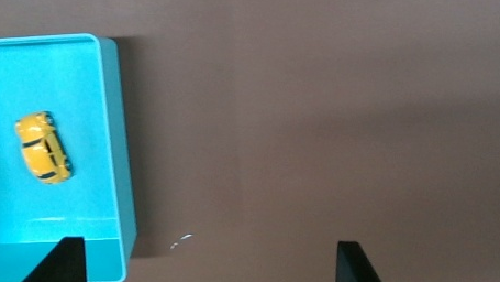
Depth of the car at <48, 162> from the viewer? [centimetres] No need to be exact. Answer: 60 cm.
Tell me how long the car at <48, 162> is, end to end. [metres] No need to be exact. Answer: 0.10 m.
